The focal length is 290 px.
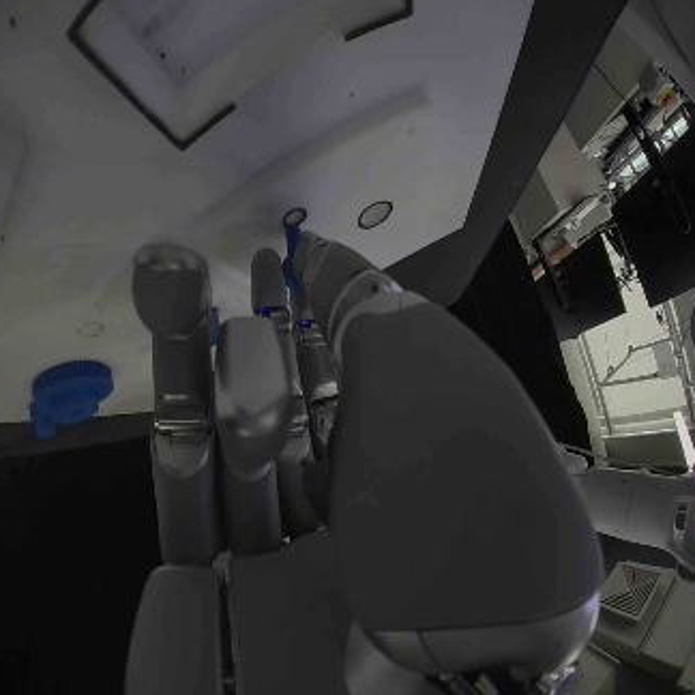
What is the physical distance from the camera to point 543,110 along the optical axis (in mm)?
134

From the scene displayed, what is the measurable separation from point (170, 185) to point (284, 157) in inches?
1.73

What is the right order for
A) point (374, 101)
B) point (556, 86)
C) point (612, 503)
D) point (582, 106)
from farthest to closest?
point (582, 106)
point (612, 503)
point (556, 86)
point (374, 101)

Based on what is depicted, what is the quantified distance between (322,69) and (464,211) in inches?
7.28

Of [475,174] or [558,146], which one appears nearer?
[475,174]

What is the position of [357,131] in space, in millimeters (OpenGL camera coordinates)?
(3, 69, -103)

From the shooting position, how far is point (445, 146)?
137mm

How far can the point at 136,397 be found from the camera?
25.1 cm

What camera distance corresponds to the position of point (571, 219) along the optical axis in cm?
122.6

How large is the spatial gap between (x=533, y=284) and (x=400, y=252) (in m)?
1.43

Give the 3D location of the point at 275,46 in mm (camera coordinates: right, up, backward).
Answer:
(-18, 56, -53)

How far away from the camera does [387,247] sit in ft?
0.71

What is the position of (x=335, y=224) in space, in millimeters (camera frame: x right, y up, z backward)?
(-7, 55, -156)

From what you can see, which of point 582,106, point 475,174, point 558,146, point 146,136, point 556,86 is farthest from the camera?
point 558,146

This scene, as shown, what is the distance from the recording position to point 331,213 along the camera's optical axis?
0.14 meters

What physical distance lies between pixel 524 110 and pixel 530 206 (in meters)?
1.44

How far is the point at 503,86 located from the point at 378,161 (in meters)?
0.07

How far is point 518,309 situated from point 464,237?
4.200ft

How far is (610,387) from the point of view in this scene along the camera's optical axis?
261.1cm

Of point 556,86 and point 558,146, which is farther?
point 558,146

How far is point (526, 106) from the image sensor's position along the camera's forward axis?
127 millimetres

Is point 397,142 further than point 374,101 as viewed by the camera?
Yes

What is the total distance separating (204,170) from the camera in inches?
3.66
